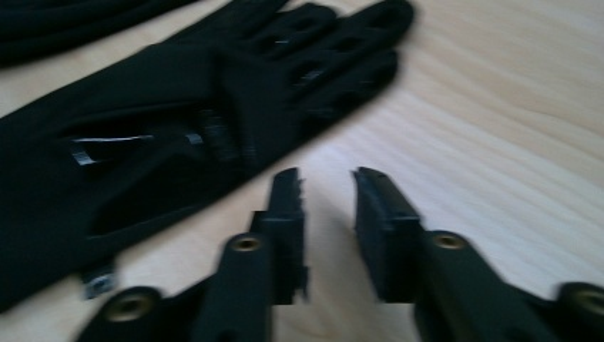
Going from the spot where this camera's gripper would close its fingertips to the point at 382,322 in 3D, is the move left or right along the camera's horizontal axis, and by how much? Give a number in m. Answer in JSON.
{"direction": "right", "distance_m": 0.018}

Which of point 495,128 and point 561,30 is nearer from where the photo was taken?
point 495,128

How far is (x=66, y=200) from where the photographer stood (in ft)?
0.39

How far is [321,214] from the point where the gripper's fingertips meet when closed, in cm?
1.2

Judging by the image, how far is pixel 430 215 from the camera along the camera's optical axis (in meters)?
0.12

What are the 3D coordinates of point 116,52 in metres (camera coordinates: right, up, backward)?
(-0.104, 0.068, -0.173)

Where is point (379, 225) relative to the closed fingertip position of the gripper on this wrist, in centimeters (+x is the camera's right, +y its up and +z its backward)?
(1.0, -0.5, 3.9)

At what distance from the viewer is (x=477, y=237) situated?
0.11 metres

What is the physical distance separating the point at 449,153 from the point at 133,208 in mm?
129

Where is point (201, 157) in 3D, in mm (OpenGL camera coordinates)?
(-40, 6, -126)

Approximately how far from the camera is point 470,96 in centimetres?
14.0

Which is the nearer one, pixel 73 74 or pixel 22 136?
pixel 22 136

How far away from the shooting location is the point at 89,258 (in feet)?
0.38

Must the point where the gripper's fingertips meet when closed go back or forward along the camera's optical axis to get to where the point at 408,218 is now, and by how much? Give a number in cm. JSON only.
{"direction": "back", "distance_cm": 4.2}

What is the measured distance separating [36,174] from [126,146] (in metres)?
0.04

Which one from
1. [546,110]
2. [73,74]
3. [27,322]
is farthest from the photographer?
[73,74]

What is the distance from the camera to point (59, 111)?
13.1 centimetres

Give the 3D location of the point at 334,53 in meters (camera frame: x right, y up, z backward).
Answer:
(0.015, 0.054, -0.141)

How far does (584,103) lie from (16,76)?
0.28 meters

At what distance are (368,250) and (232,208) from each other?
0.06 meters

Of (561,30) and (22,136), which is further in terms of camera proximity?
(561,30)

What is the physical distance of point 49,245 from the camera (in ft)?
0.37

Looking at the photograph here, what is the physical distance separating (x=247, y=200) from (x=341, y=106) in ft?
0.19

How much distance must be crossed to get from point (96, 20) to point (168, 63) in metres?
0.08

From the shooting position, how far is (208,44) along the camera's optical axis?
5.76 inches

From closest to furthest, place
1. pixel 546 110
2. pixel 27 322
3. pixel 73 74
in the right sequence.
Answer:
pixel 27 322 → pixel 546 110 → pixel 73 74

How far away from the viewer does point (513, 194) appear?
0.12m
